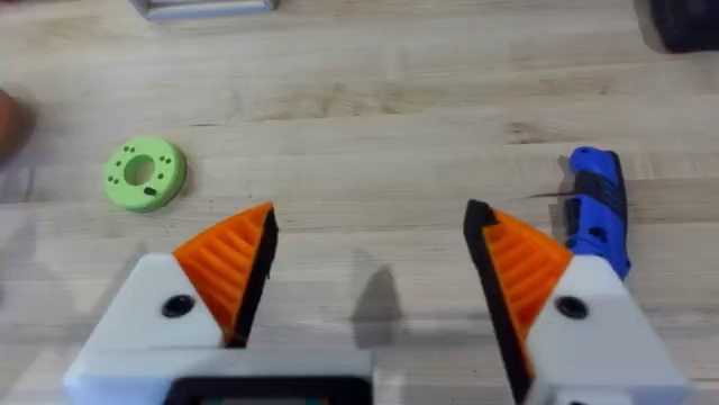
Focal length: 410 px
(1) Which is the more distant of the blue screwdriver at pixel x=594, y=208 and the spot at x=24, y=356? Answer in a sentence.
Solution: As for the blue screwdriver at pixel x=594, y=208 and the spot at x=24, y=356, the farther away is the spot at x=24, y=356.
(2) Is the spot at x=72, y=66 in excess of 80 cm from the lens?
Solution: No.
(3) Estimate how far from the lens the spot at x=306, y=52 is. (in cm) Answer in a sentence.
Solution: The camera sees the spot at x=306, y=52 at a depth of 51 cm.
